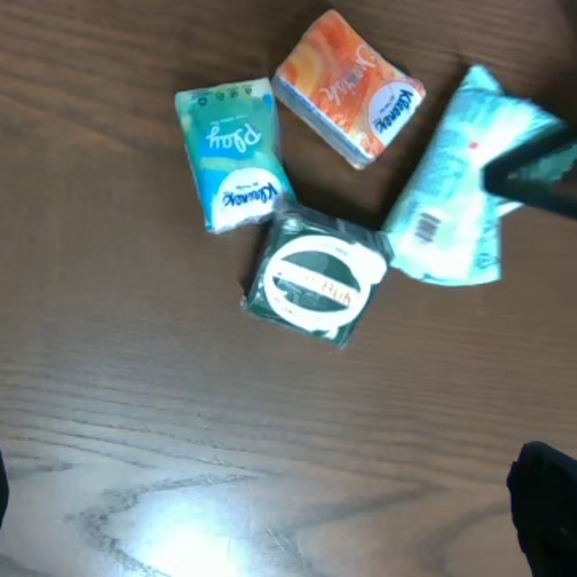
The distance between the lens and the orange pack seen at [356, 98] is 285 millimetres.
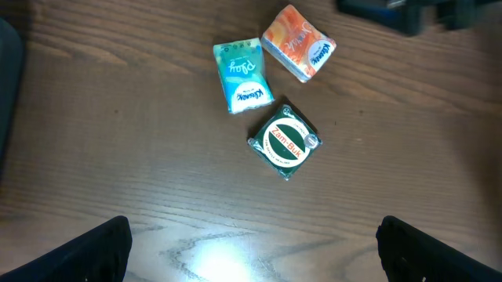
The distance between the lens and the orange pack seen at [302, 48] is 285 millimetres.
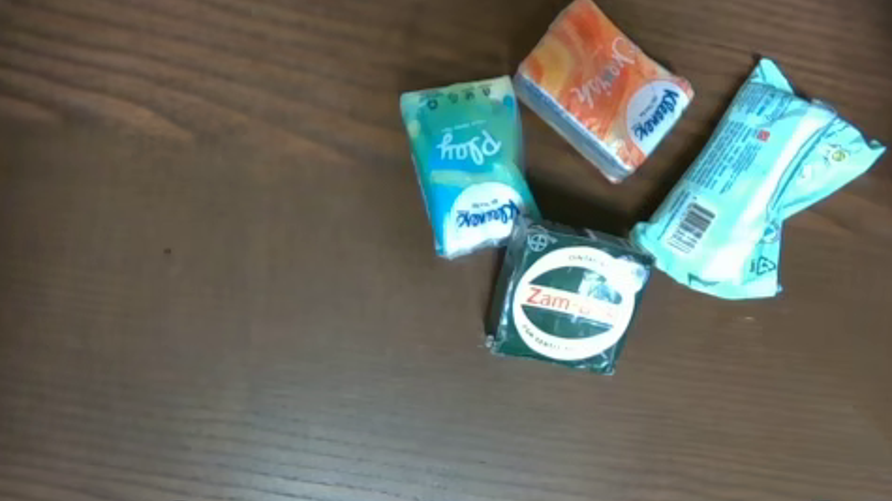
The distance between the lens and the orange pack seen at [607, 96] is 283 millimetres.
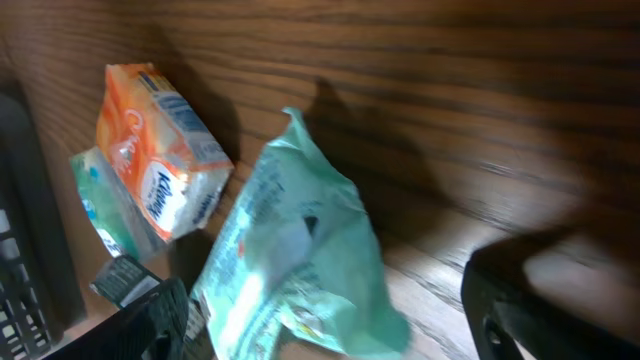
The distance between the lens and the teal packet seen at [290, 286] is 93 millimetres.
